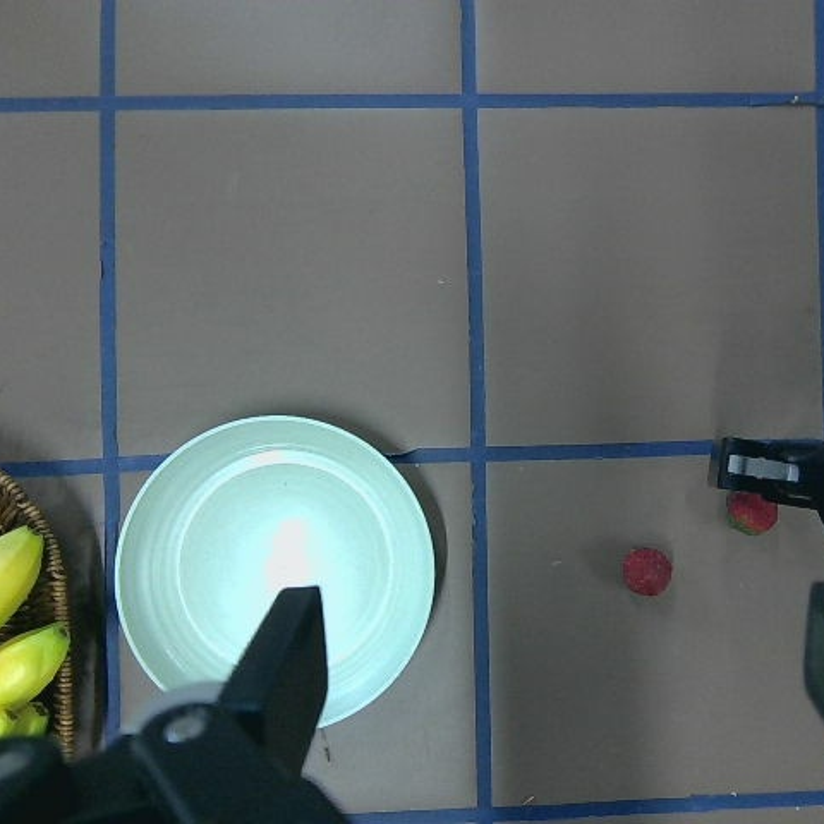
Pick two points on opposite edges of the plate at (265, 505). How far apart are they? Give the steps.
True size ~ 19.4 cm
Opposite edges: (122, 528), (431, 598)
Size in the image = sqrt((431 - 122)**2 + (598 - 528)**2) = 317 px
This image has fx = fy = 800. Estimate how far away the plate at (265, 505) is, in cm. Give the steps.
Distance = focal length * true size / size in the image = 800 * 19.4 / 317 = 49.0 cm
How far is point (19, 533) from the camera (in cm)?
45.9
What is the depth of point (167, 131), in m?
0.519
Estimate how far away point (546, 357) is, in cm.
52.8
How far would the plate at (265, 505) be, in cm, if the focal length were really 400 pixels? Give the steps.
Distance = focal length * true size / size in the image = 400 * 19.4 / 317 = 24.5 cm
